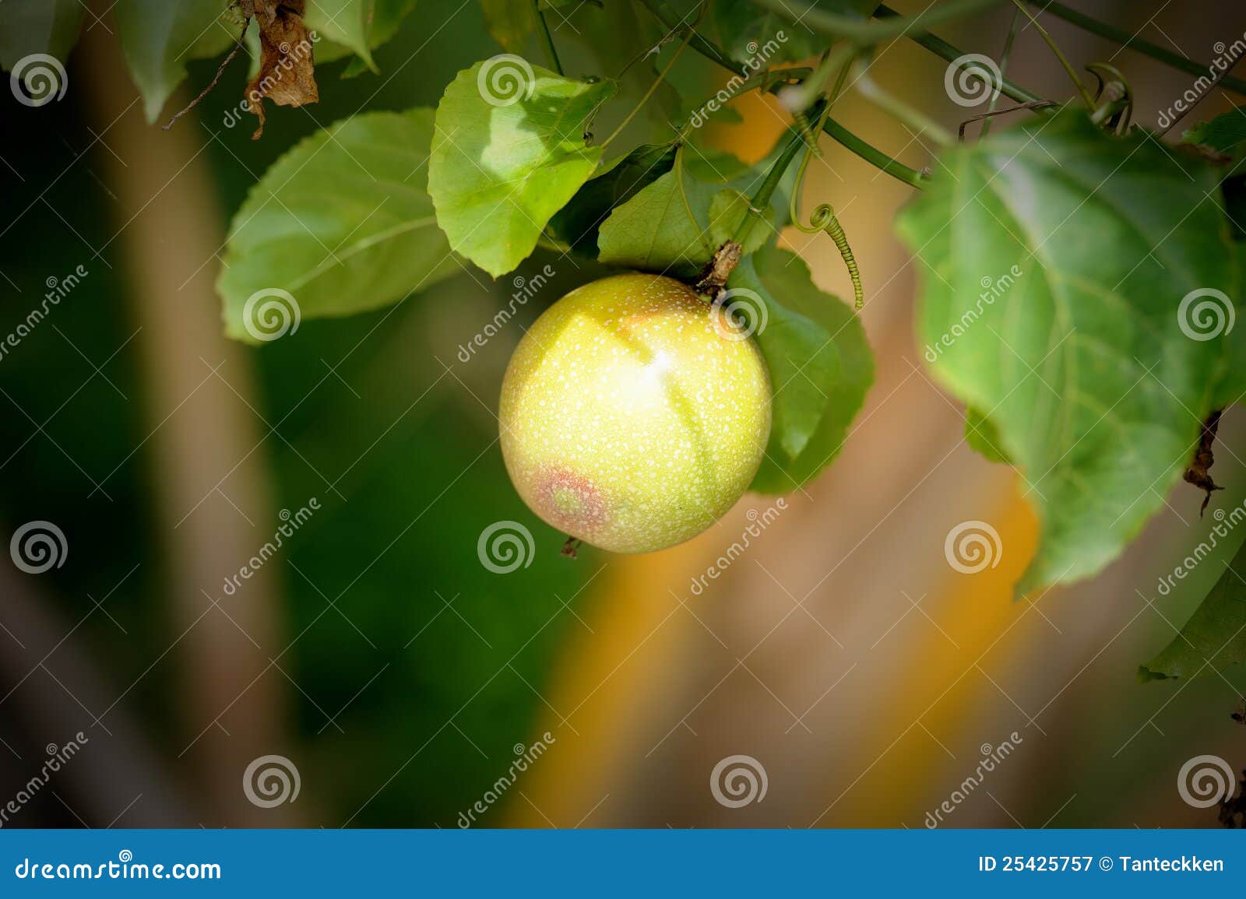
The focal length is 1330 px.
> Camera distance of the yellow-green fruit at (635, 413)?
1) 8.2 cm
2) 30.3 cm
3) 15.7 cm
2
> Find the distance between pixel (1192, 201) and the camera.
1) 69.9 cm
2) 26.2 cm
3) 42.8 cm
2
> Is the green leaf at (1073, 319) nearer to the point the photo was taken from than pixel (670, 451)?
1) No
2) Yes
2
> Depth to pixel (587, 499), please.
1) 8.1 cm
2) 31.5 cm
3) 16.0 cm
2
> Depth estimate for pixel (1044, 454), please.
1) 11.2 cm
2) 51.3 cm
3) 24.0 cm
3
